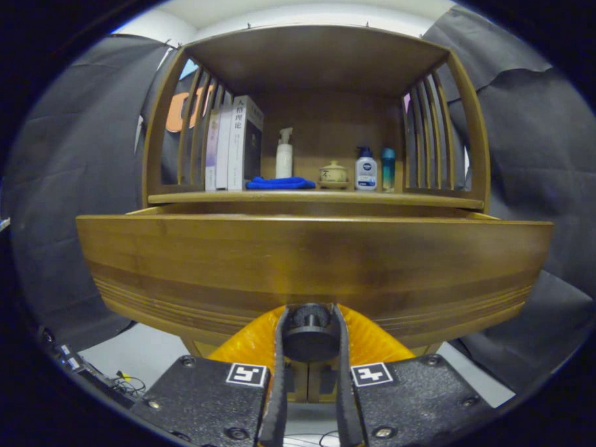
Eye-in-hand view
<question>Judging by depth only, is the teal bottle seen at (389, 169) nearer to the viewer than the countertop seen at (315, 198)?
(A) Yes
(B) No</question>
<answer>(B) No</answer>
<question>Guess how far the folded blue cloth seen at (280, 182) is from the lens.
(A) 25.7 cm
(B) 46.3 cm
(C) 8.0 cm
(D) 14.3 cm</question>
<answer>(B) 46.3 cm</answer>
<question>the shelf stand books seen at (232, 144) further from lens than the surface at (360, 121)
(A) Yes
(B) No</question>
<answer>(B) No</answer>
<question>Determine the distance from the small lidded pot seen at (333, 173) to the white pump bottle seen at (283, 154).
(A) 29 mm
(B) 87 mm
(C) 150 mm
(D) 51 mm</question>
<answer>(C) 150 mm</answer>
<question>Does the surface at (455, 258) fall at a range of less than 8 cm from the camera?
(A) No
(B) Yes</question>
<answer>(A) No</answer>
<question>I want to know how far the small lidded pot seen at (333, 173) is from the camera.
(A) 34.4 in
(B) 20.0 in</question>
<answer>(B) 20.0 in</answer>
